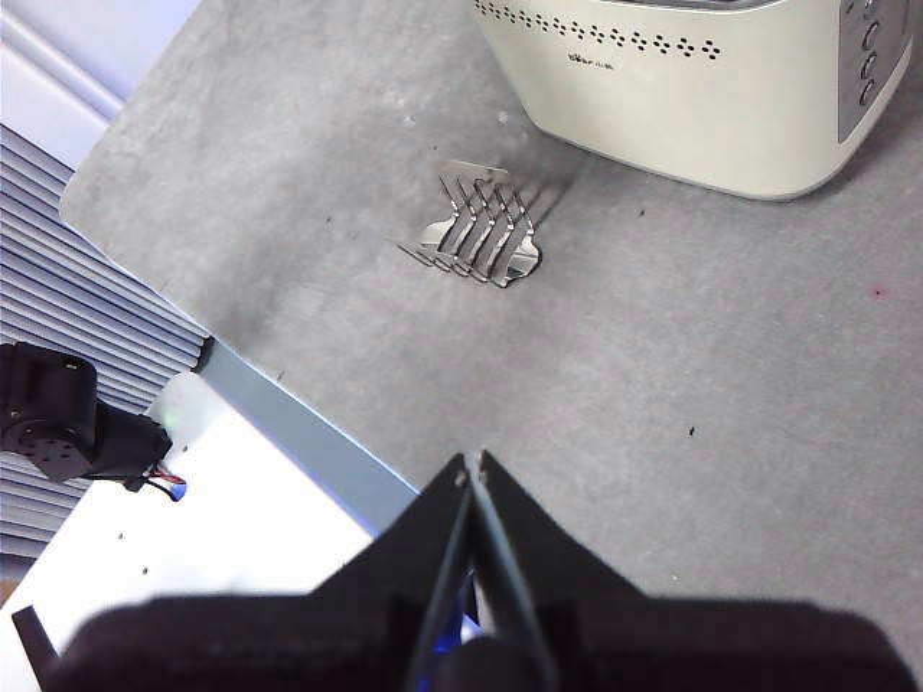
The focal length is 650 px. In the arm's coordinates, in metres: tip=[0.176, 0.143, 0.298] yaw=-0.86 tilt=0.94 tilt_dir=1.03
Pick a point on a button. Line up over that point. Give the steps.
Button: pixel (873, 29)
Spot straight below the gripper: (678, 635)
Offset right in the image ~ 0.149 m
Offset up in the image ~ 0.260 m
Image right, in the arm's axes = (cos(yaw), sin(yaw)) = (cos(-0.86), sin(-0.86)) = (0.652, -0.758)
Image up, in the arm's axes = (-sin(yaw), cos(yaw)) = (0.758, 0.652)
Move = offset right * image right + offset up * image up = 0.149 * (0.652, -0.758) + 0.260 * (0.758, 0.652) = (0.294, 0.057) m
Goal = tip + move = (0.176, 0.143) + (0.294, 0.057) = (0.470, 0.200) m
Length of the move = sqrt(0.294**2 + 0.057**2) = 0.299 m
Lined up before moving (within 0.02 m)? 0.299 >= 0.02, so no
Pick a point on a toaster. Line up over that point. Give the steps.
Toaster: pixel (739, 97)
Spot straight below the gripper: (678, 635)
Offset right in the image ~ 0.082 m
Offset up in the image ~ 0.244 m
Image right, in the arm's axes = (cos(yaw), sin(yaw)) = (cos(-0.86), sin(-0.86)) = (0.652, -0.758)
Image up, in the arm's axes = (-sin(yaw), cos(yaw)) = (0.758, 0.652)
Move = offset right * image right + offset up * image up = 0.082 * (0.652, -0.758) + 0.244 * (0.758, 0.652) = (0.238, 0.097) m
Goal = tip + move = (0.176, 0.143) + (0.238, 0.097) = (0.414, 0.240) m
Length of the move = sqrt(0.238**2 + 0.097**2) = 0.257 m
Lined up before moving (within 0.02 m)? 0.257 >= 0.02, so no
